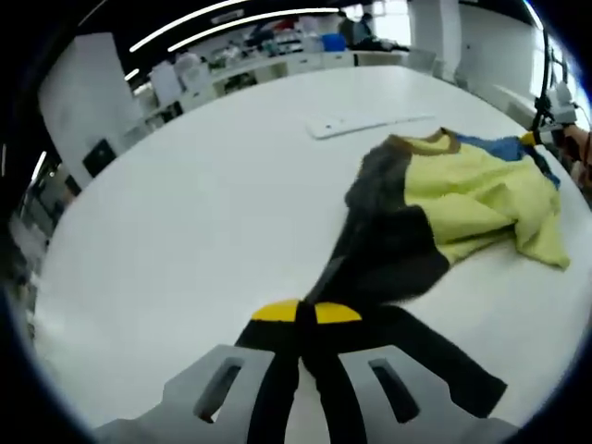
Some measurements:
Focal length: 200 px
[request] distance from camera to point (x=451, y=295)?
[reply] ~11.0 cm
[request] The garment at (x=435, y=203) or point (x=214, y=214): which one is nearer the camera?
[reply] the garment at (x=435, y=203)
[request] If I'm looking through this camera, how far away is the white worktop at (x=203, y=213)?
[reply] ~21.1 cm
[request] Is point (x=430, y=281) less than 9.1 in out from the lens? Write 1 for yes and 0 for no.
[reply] 1
